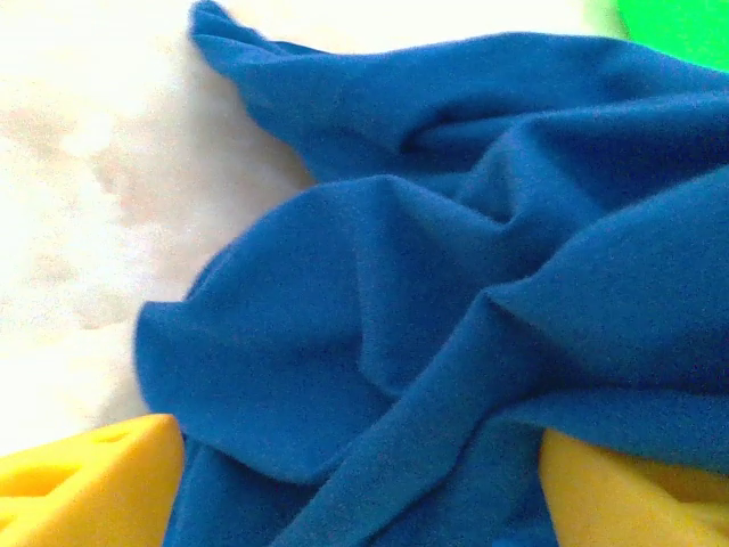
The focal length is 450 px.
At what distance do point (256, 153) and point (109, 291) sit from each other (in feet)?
0.331

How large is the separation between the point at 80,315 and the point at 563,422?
7.61 inches

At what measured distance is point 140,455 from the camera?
3.10 inches

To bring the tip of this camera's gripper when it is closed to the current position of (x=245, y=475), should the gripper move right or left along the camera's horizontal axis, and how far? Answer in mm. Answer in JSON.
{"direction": "left", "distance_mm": 38}

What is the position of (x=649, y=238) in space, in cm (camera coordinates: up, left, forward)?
(0.5, -4.1, 6.2)

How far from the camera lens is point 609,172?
0.292 ft

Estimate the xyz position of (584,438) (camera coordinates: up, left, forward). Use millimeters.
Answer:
(-26, -38, 73)

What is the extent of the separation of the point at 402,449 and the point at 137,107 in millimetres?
214

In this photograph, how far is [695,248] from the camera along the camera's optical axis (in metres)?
0.059

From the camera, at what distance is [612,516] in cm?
6.9

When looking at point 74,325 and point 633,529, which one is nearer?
point 633,529

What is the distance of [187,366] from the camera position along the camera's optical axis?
0.158 meters

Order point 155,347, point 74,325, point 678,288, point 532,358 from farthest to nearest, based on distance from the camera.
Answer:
point 74,325
point 155,347
point 532,358
point 678,288

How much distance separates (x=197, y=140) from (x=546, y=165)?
0.623 feet

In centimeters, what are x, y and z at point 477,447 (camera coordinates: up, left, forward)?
(-3.4, -2.4, 9.0)

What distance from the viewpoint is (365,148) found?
0.192 m

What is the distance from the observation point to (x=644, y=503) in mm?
62

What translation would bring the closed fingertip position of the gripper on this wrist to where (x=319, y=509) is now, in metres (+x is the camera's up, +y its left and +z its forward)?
(-0.018, 0.009, 0.007)

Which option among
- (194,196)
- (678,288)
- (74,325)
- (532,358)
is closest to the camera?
(678,288)

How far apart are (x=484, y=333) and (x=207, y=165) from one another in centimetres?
19.0

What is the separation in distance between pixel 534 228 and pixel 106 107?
215 mm

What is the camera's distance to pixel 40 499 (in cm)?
6.1

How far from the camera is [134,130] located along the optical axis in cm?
21.8

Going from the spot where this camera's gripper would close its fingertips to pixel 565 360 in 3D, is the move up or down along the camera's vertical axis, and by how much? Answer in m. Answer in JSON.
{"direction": "up", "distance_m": 0.020}

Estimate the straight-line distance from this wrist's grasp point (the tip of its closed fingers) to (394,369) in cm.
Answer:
2.7

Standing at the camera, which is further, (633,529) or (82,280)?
(82,280)

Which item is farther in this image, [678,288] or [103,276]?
[103,276]
